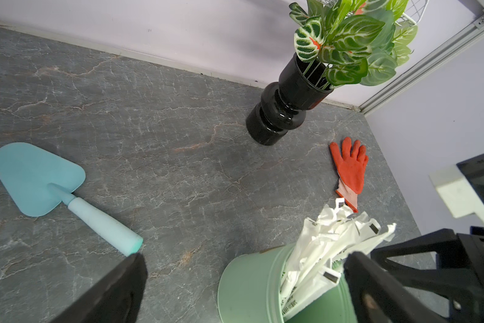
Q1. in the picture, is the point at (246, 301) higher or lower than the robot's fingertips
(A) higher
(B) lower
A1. B

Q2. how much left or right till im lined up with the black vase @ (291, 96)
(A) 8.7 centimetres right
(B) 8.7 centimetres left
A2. A

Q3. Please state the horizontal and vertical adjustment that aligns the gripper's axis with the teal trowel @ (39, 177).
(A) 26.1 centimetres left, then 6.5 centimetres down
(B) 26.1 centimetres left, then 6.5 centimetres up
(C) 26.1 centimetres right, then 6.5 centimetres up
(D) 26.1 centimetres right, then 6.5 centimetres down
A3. A

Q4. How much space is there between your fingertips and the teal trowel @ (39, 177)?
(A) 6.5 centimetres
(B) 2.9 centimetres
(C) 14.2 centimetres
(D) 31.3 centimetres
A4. D

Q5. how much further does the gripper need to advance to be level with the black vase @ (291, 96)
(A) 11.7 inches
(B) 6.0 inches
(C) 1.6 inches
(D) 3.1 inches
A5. A

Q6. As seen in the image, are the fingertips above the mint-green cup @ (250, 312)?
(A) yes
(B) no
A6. A

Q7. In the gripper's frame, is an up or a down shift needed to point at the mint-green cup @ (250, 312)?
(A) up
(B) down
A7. B

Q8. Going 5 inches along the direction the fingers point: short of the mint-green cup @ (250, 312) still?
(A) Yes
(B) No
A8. B

